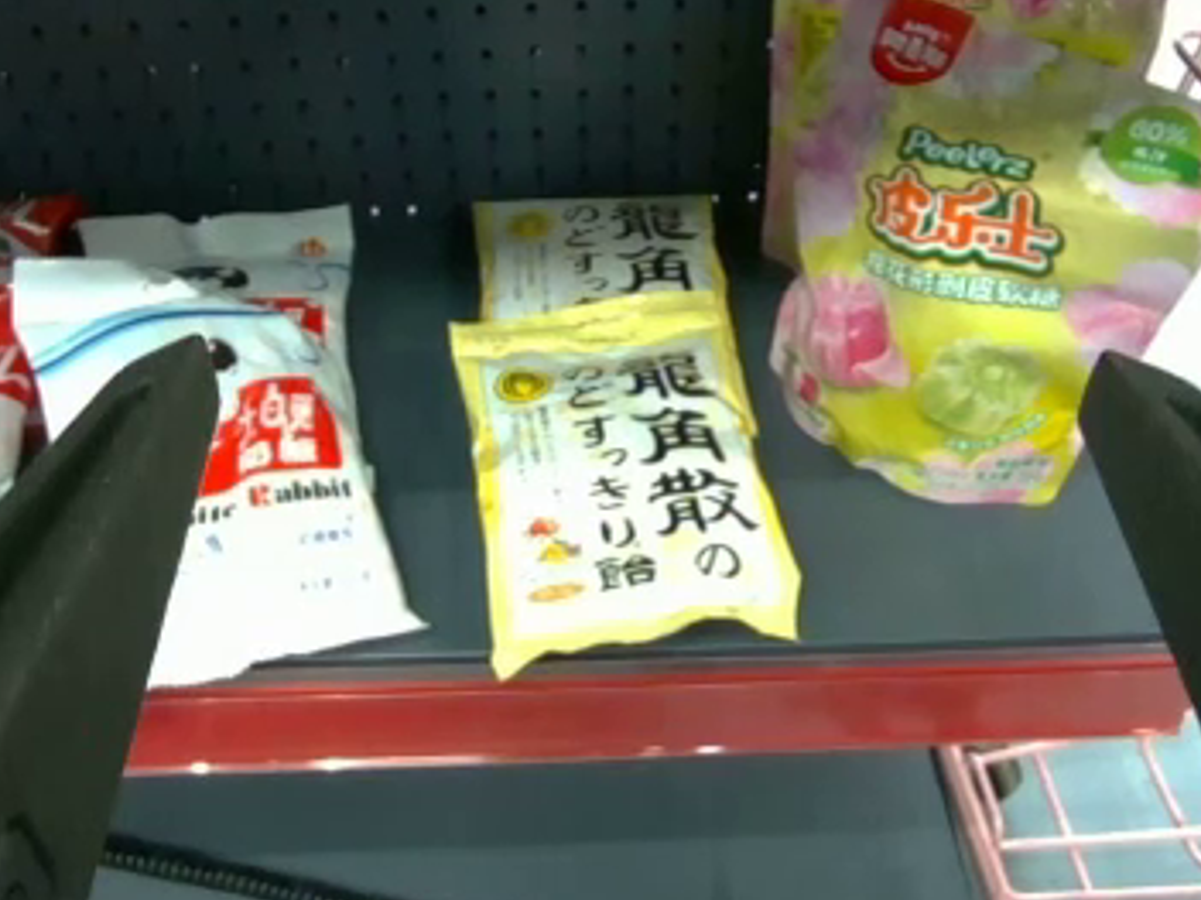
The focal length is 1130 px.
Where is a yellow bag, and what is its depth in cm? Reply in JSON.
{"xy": [627, 467], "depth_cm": 46.7}
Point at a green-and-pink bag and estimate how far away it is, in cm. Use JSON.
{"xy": [983, 176], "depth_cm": 40.5}
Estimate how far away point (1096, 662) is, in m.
0.45
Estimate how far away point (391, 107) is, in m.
0.56
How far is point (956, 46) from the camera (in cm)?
42.3
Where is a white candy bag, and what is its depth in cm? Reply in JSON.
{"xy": [251, 467], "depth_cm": 43.2}
